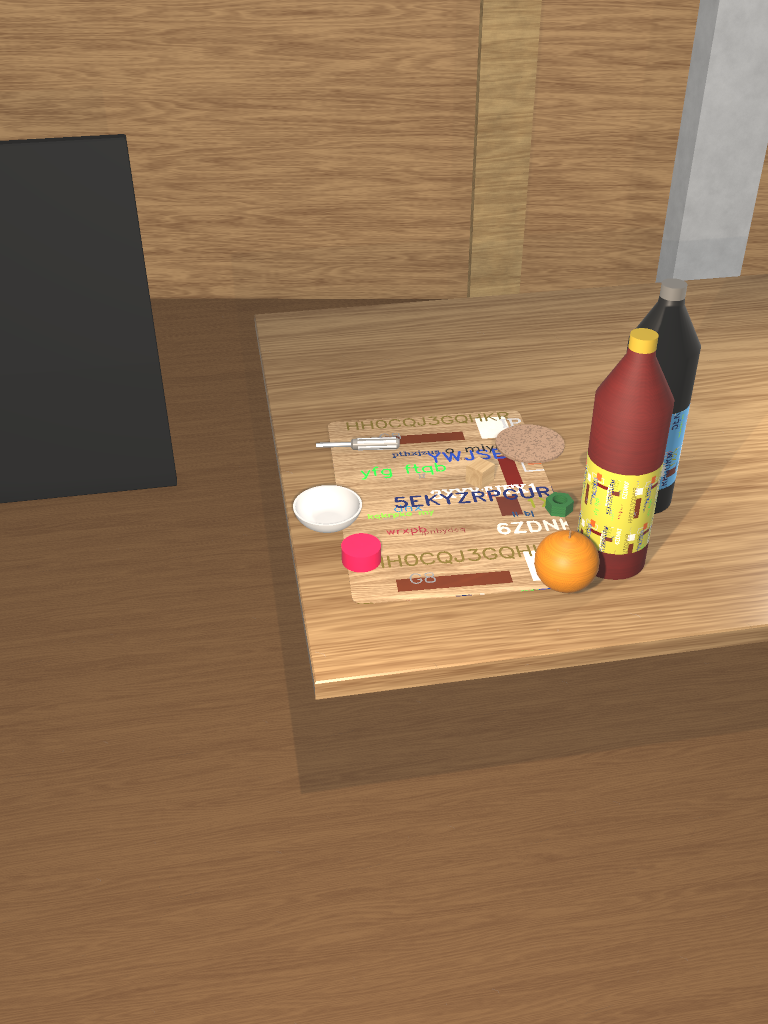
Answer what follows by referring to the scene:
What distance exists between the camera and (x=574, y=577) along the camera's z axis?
122.2 cm

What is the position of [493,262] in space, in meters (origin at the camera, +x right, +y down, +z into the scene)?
(0.385, -0.878, 3.670)

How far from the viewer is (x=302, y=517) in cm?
137.2

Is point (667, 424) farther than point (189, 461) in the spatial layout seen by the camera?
No

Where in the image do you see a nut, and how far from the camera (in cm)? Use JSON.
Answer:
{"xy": [559, 504], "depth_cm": 138.3}

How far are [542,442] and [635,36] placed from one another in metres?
2.543

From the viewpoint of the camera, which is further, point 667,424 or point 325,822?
point 325,822

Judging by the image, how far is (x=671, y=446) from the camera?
52.57 inches

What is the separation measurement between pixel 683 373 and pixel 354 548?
45.6 centimetres

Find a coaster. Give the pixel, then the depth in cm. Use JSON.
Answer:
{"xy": [529, 443], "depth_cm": 152.8}

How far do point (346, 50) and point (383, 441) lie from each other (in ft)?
8.196

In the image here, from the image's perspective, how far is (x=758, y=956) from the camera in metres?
1.853

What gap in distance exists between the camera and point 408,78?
3.586 metres

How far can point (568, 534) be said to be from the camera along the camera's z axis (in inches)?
48.89

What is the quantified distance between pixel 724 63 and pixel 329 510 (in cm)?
208.0

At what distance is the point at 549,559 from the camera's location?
1228 mm

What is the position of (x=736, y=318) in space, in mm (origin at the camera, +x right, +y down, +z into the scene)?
(632, -347, 1870)

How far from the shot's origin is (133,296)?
2.683 meters

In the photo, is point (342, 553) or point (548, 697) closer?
point (342, 553)
